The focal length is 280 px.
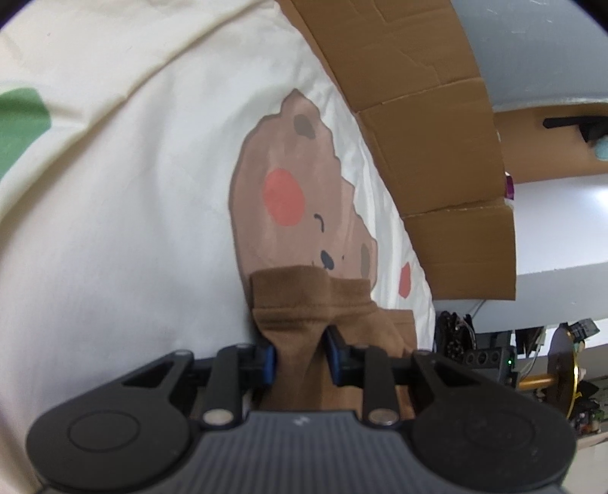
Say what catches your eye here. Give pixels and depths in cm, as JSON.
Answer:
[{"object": "bedsheet", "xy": [113, 227], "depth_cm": 7.5}]

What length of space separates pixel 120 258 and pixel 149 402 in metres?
0.047

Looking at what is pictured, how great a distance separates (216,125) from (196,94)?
0.75 inches

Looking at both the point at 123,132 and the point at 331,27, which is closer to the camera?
the point at 123,132

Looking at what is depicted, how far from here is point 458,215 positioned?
0.413m

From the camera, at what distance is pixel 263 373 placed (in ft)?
0.291

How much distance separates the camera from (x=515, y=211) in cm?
54.1

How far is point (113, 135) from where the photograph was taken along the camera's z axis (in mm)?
73

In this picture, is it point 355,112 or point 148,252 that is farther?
point 355,112

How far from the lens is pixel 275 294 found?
0.118 metres

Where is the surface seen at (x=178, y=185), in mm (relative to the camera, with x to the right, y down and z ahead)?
(-46, -30, 96)

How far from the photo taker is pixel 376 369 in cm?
7.8

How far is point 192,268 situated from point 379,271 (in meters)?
0.216

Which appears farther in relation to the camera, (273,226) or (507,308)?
(507,308)

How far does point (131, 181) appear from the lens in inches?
3.17

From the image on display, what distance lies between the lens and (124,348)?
0.074 m

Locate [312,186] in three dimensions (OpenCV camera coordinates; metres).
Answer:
(0.009, -0.052, 0.178)

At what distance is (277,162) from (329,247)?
0.226ft
